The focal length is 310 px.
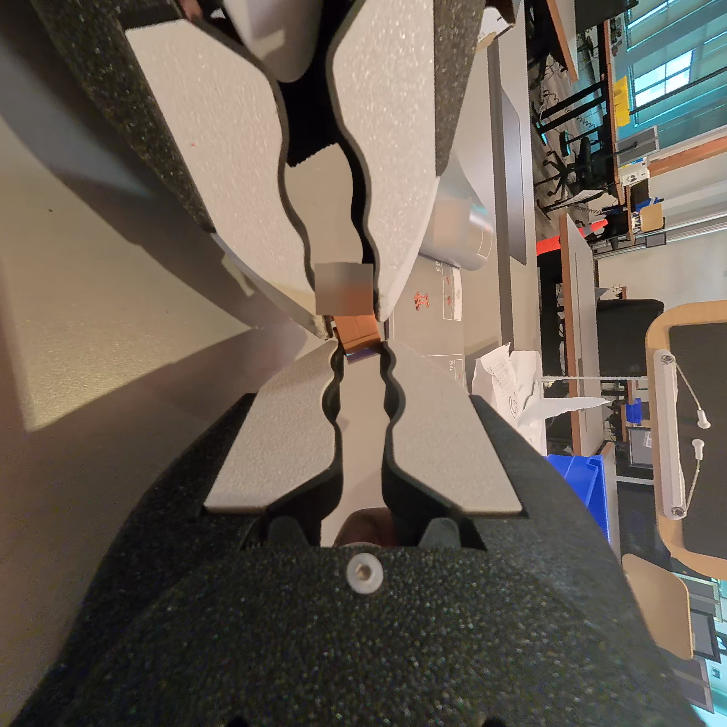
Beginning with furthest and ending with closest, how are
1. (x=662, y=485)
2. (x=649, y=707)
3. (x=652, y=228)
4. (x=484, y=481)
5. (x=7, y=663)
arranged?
(x=652, y=228)
(x=662, y=485)
(x=7, y=663)
(x=484, y=481)
(x=649, y=707)

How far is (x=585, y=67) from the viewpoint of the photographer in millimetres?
3936

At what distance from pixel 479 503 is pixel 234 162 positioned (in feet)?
0.334

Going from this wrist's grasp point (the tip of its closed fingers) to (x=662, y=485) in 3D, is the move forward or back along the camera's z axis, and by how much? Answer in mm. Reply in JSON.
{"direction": "forward", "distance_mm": 248}

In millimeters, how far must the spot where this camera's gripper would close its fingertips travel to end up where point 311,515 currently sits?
86

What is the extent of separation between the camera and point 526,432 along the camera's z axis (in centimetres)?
40.3

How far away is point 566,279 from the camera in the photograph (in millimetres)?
1434

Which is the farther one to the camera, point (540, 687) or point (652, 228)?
point (652, 228)

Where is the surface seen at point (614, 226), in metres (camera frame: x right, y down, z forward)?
(3.824, -2.089, 4.642)

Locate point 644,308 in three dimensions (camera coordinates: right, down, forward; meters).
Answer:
(2.230, -0.437, 2.419)

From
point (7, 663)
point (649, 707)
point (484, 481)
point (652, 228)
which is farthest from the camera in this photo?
point (652, 228)

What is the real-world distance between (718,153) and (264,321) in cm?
727.4

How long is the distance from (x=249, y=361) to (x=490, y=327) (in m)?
0.324

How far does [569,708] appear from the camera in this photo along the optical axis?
3.8cm

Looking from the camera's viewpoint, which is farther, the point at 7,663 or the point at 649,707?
the point at 7,663

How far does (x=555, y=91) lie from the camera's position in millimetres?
4205

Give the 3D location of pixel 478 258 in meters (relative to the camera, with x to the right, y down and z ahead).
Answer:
(0.110, -0.101, 0.292)

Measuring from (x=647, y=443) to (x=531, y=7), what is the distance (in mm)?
2645

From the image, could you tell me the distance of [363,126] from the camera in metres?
0.081

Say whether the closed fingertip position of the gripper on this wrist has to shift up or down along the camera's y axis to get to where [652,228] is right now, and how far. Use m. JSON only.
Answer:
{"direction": "up", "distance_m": 1.895}

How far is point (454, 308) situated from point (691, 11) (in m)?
7.390

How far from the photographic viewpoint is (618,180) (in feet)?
10.547

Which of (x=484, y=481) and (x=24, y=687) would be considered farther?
(x=24, y=687)

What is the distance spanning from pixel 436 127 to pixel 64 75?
0.459ft

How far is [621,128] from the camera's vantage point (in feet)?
12.107

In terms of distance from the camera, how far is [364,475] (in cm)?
21.6

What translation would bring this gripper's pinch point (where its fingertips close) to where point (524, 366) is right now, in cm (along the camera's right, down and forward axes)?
(24.8, 1.4, 32.4)
